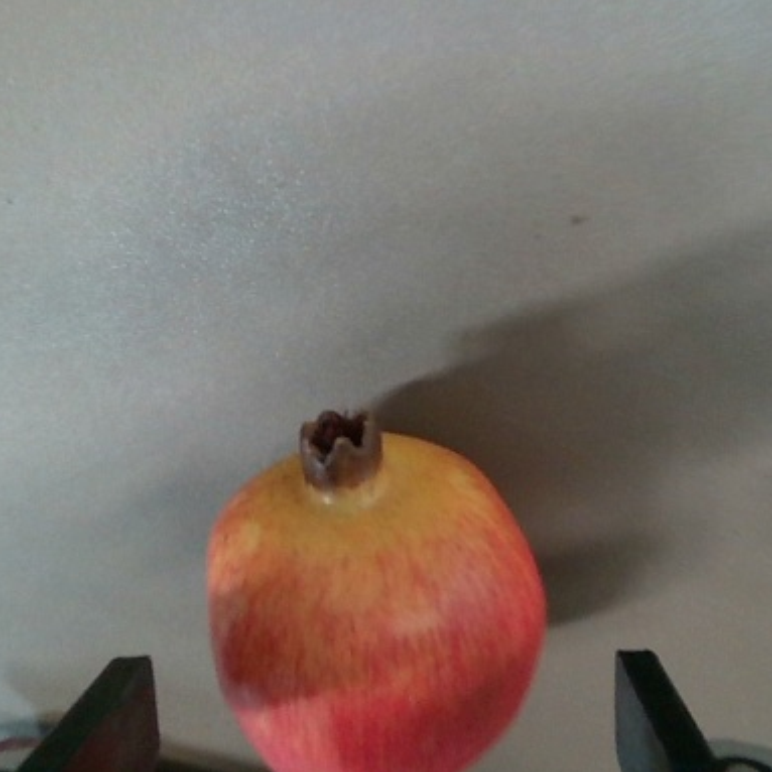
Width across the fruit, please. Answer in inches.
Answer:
2.7 in
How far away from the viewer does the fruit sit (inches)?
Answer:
5.6 in
